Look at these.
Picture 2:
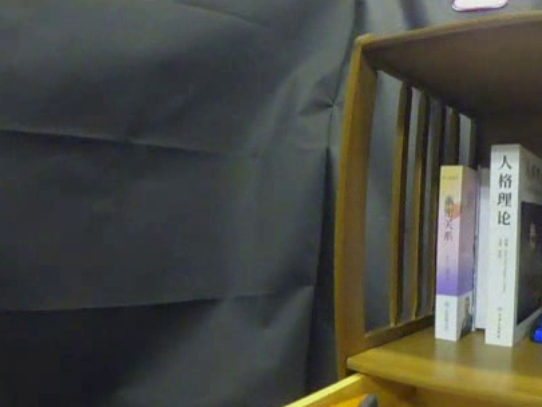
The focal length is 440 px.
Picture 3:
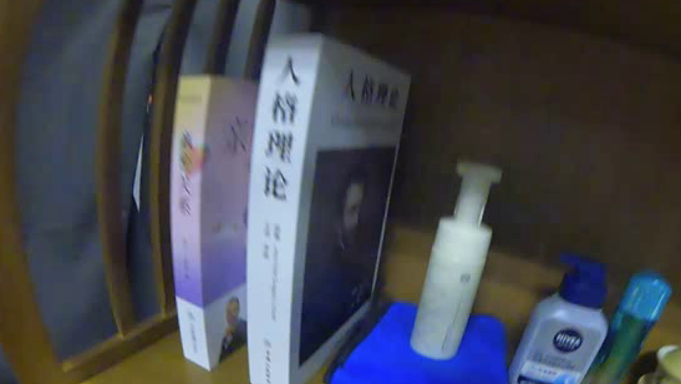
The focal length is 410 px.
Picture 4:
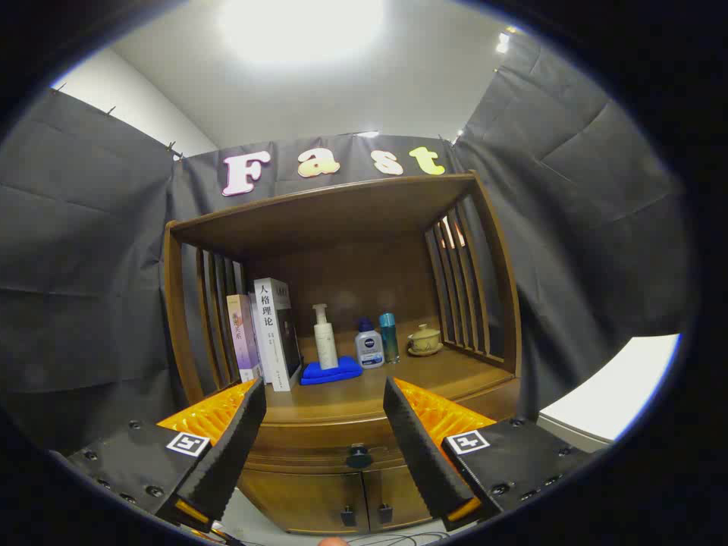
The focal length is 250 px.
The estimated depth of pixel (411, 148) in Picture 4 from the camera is fifty-five inches.
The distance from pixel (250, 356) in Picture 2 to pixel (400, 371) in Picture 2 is twenty-five inches.
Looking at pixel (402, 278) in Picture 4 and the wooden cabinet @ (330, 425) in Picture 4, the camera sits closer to the wooden cabinet @ (330, 425) in Picture 4.
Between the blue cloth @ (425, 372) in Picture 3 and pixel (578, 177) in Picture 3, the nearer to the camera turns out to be the blue cloth @ (425, 372) in Picture 3.
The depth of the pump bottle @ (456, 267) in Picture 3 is eleven inches.
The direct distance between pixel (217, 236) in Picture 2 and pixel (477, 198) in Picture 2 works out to twenty-five inches.
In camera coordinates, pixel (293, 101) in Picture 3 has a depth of nine inches.
